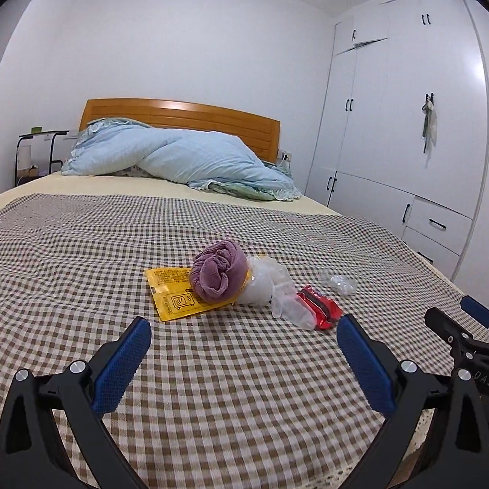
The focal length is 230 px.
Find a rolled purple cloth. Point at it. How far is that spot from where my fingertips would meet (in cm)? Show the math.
Where the fingertips would meet: at (242, 314), depth ≈ 13.1 cm
Rolled purple cloth: at (217, 272), depth ≈ 25.7 cm
Ahead = object depth - fingertip depth = 25.7 - 13.1 = 12.6 cm
Right of the fingertips ≈ -2.8 cm
Down from the fingertips ≈ -1.4 cm
Straight-line distance = sqrt(ahead^2 + right^2 + down^2) = sqrt(12.6^2 + (-2.8)^2 + (-1.4)^2) = 13.0 cm
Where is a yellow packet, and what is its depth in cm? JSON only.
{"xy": [174, 297], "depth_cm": 27.3}
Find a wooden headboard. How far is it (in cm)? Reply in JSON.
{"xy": [178, 112], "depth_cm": 159.4}
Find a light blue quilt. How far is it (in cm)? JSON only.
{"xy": [185, 158], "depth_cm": 109.5}
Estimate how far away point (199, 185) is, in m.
1.080
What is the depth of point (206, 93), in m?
1.638
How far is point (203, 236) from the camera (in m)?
0.510
